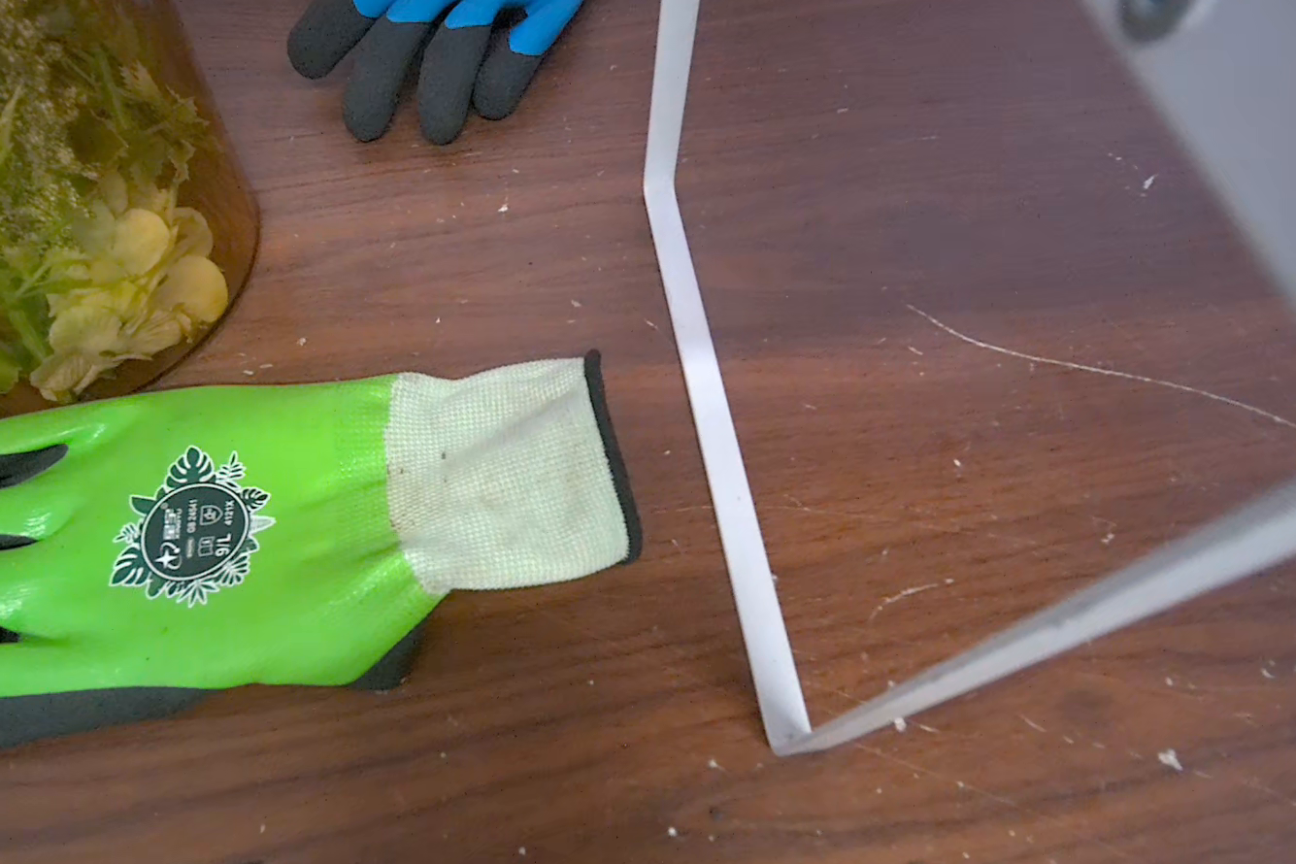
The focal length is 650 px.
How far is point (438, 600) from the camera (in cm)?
17.6
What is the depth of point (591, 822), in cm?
17.0
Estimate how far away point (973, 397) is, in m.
0.222
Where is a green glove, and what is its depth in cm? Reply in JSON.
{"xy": [136, 552], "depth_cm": 18.2}
